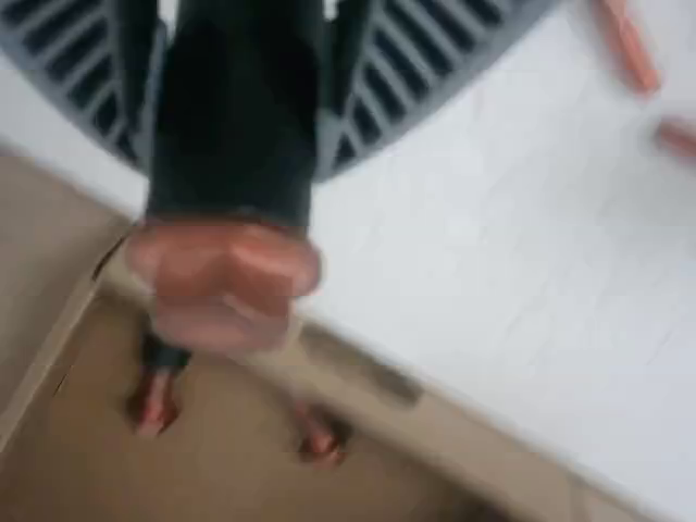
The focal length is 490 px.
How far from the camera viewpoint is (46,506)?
259mm

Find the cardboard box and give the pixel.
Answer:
(458, 430)

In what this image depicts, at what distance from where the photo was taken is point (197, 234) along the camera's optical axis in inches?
2.95

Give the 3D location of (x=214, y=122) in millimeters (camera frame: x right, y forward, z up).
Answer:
(-23, 77, 22)

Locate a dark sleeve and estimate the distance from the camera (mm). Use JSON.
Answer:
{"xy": [232, 109], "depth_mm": 78}

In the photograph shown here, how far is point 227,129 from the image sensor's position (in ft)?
0.254

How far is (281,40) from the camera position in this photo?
8.2cm

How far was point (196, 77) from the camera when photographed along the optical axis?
0.079 m

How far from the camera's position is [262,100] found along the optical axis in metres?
0.079

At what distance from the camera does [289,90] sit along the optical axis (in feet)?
0.267

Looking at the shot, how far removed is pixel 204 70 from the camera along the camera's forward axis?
0.258 feet
